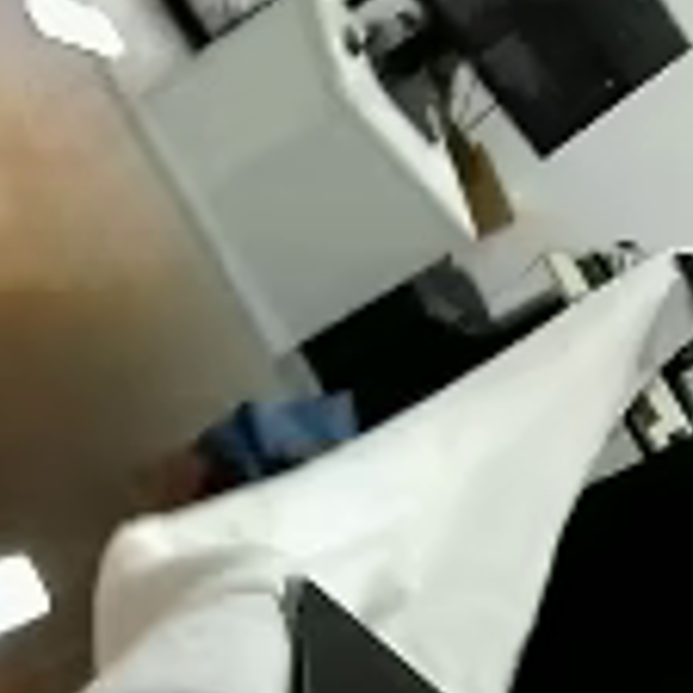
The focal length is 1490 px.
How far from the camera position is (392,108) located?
288.7 cm

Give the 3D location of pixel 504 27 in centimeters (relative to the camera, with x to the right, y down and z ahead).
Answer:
(30.2, -61.2, 290.1)

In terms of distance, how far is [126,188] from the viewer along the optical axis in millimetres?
1166

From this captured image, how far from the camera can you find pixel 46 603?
775mm

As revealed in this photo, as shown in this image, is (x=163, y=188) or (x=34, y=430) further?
(x=163, y=188)

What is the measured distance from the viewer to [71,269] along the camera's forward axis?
39.73 inches

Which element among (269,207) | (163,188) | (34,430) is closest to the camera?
(34,430)

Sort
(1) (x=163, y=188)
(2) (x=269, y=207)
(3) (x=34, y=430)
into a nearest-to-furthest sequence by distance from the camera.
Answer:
(3) (x=34, y=430) < (1) (x=163, y=188) < (2) (x=269, y=207)

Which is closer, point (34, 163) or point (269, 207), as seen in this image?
point (34, 163)

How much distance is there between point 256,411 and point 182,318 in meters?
0.110

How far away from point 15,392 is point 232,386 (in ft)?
0.978

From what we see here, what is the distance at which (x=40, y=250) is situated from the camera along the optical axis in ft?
3.227

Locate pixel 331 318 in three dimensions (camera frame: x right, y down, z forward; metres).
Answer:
(-0.031, -0.054, 2.914)

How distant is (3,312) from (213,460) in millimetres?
205

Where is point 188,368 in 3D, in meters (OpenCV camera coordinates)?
(-0.116, 0.016, 1.089)

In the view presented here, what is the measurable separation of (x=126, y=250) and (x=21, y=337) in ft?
0.704

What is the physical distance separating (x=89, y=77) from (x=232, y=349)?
0.846 feet

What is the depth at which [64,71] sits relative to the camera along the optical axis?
3.886 ft

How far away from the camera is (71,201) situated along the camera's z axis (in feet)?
3.500

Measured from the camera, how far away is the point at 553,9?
2892mm

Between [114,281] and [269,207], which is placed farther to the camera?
[269,207]

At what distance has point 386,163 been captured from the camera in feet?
8.968
